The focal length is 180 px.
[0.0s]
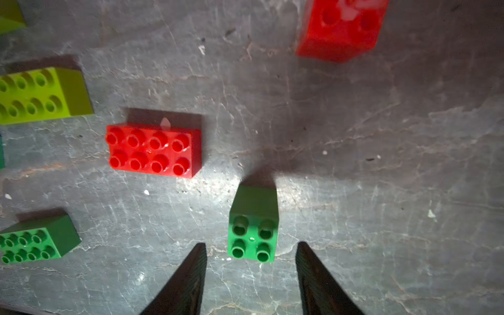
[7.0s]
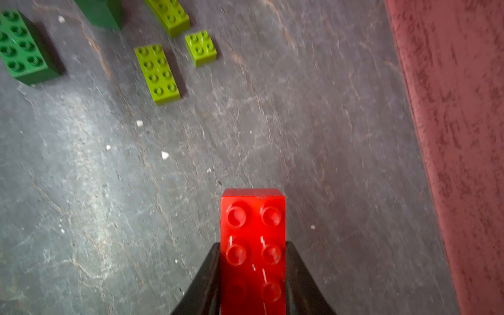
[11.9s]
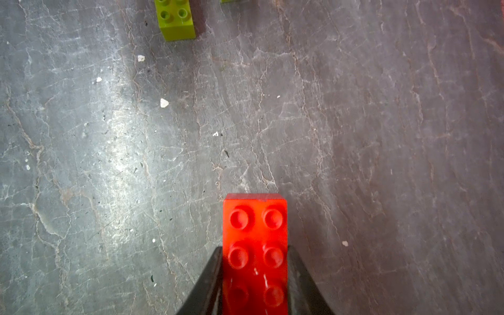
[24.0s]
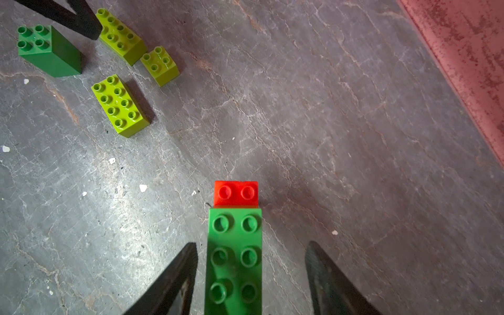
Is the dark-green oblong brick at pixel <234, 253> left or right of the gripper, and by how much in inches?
About 0.4 inches left.
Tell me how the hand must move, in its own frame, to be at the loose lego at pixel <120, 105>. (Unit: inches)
You'd move 6.0 inches left, 1.7 inches up and 5.7 inches forward.
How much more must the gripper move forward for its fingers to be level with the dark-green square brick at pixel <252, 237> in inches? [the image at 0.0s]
The dark-green square brick at pixel <252, 237> is 0.7 inches ahead.
